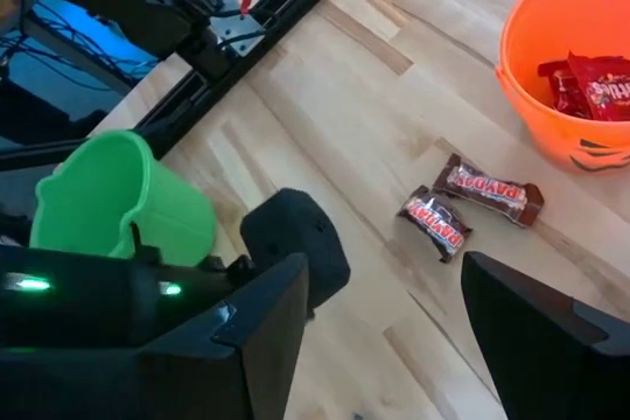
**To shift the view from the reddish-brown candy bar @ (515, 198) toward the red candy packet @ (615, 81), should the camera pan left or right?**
right

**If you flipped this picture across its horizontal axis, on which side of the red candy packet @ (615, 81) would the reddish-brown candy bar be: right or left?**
left

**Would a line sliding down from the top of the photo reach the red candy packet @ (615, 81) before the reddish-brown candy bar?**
yes

